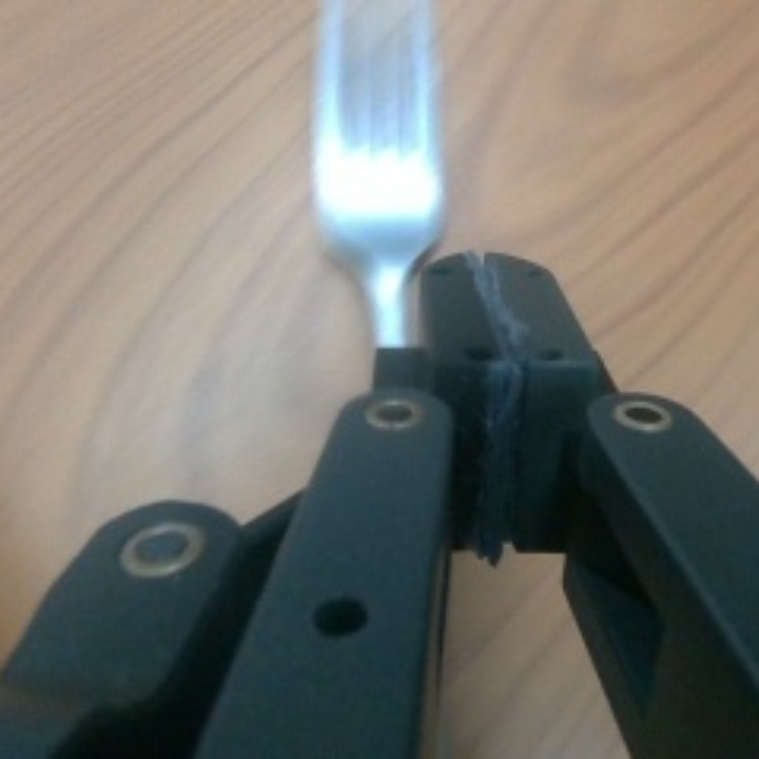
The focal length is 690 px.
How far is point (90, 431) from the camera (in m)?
0.121
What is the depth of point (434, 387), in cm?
8.5
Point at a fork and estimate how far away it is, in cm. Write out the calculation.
Location: (374, 121)
Endpoints: (314, 173), (441, 173)
Apparent size = 441 − 314 = 127 px
Real size ≈ 2.6 cm
Distance from the camera = focal length × real size / apparent size = 690 × 2.6 / 127 = 14.1 cm
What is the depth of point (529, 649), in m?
0.125
